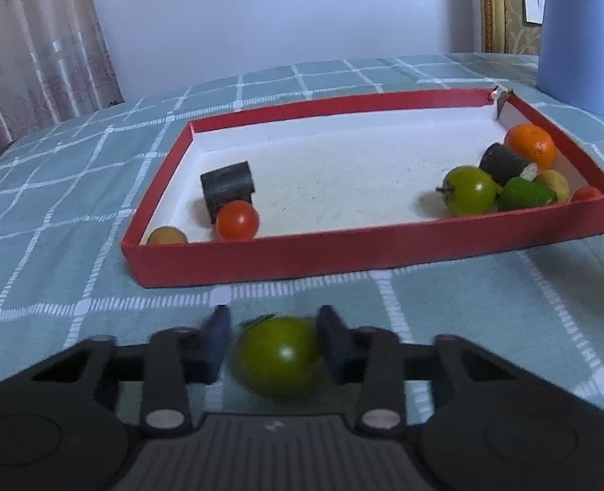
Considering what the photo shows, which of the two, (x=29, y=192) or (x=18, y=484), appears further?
(x=29, y=192)

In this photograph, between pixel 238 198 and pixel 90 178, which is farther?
pixel 90 178

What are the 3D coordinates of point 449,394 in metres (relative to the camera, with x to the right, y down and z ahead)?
(0.033, 0.033, 0.073)

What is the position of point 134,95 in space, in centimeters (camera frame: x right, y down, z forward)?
(-59.0, -53.0, 113.4)

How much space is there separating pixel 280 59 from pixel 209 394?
1.07 metres

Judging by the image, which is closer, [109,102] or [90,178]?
[90,178]

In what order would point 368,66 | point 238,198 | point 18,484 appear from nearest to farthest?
point 18,484 < point 238,198 < point 368,66

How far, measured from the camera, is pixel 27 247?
252 millimetres

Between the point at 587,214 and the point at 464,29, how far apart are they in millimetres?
968

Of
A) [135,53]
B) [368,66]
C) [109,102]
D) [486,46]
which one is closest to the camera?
[368,66]

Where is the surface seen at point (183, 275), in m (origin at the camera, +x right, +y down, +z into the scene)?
(-0.065, 0.017, 0.196)

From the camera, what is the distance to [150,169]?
1.082ft

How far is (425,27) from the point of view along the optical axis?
0.89 meters

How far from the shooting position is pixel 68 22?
0.88 m

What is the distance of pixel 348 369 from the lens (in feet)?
0.33

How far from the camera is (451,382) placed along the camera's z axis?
0.07 m

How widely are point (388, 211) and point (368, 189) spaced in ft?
0.09

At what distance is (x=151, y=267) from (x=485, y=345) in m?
0.18

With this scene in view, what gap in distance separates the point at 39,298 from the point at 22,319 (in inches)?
0.79

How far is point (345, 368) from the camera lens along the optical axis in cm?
9.9

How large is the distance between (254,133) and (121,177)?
0.449 feet

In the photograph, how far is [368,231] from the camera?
0.18 meters

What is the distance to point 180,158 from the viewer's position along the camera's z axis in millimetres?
289
